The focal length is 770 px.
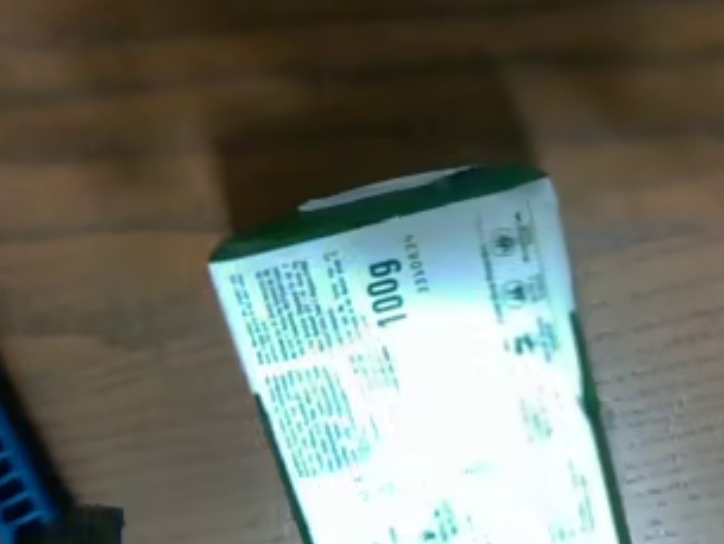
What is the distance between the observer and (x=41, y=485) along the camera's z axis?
15.9 cm

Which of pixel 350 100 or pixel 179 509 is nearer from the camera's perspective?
pixel 350 100

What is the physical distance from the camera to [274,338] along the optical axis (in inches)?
4.94

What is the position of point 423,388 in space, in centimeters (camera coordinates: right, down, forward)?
(1.0, 1.9, 12.5)

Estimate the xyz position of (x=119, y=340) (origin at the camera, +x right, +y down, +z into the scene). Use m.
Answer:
(-0.046, 0.013, 0.157)

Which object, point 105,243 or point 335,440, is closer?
point 335,440

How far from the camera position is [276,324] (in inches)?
4.91

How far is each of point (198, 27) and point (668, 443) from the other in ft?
0.403

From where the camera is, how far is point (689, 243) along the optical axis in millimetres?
144

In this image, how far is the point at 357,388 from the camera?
0.127m

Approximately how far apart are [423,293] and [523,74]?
48 millimetres

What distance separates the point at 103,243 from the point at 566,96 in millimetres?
91

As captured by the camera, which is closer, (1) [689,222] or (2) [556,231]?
(2) [556,231]

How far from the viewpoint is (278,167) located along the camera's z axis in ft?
0.482

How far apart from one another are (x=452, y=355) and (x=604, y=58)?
0.205 ft

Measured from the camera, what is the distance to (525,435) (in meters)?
0.126

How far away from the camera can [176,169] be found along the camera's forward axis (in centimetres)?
14.8

